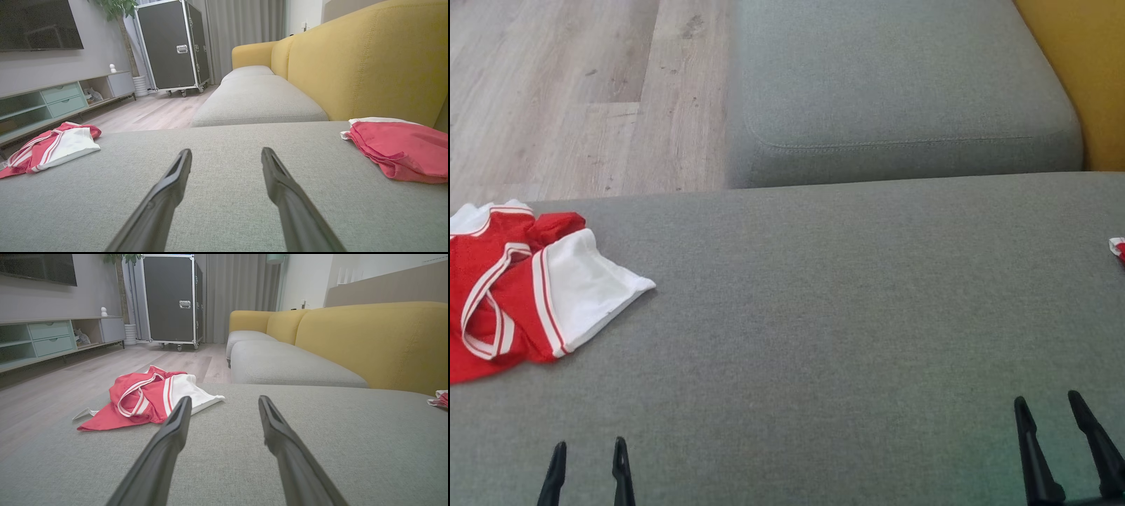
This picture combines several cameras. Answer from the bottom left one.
Determine whether the black wheeled case @ (171, 299) is located at a distance greater than 6.1 metres from the camera. Return a boolean.
False
Answer this for the image: the spot at pixel (149, 406) closer to the camera than the low cabinet @ (52, 338)? Return a boolean.
True
the depth at the spot at pixel (89, 464), in m? Leave out the unit.
0.23
Please identify which of the spot at pixel (98, 387) and the spot at pixel (65, 363) is nearest the camera.
spot at pixel (98, 387)
What distance separates the spot at pixel (235, 312) from the camera, in m? Leave out the unit.
2.83
How far off is the spot at pixel (228, 449) from whoever took this picture, in m? Leave out the unit.
0.26
In this photo, does the spot at pixel (310, 330) lie less than 0.8 metres from the point the shot was taken from? Return a boolean.
False
